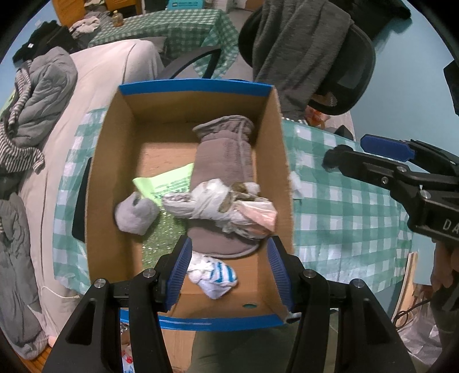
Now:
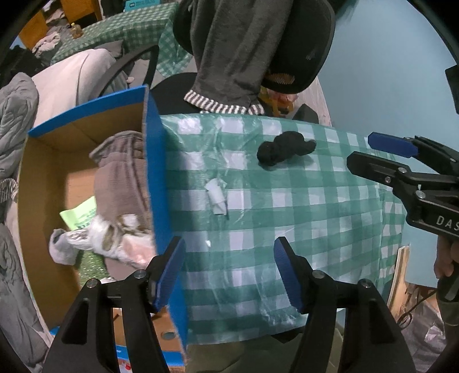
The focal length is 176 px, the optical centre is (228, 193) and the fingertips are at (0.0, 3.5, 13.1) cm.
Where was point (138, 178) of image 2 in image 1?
[245, 157]
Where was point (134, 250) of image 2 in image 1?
[253, 214]
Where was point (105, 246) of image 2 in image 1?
[222, 208]
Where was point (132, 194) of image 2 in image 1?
[238, 169]
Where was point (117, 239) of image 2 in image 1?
[233, 203]
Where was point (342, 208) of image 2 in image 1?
[372, 209]
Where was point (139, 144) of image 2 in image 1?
[247, 130]
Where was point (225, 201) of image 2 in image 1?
[299, 190]
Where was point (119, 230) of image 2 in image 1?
[235, 195]
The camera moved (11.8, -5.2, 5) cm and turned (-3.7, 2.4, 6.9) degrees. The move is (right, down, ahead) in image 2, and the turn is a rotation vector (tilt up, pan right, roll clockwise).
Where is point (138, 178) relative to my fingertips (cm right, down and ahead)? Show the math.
In image 1: (245, 157)
Lens distortion: too large to triangulate
Estimated depth: about 19.6 cm
Right of the camera: about -11.1 cm
Down from the camera: about -1.8 cm
From the fingertips = (right, down, depth) - fingertips = (-11.1, -1.8, 19.6) - (0.0, 3.5, 13.1) = (-11.1, -5.3, 6.5) cm
Between the fingers? no
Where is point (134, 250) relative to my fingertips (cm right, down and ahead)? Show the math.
In image 1: (253, 214)
Lens distortion: too large to triangulate
Estimated depth: about 15.7 cm
Right of the camera: about -9.7 cm
Down from the camera: about 6.0 cm
From the fingertips = (right, down, depth) - fingertips = (-9.7, 6.0, 15.7) - (0.0, 3.5, 13.1) = (-9.7, 2.5, 2.6) cm
Between the fingers? no
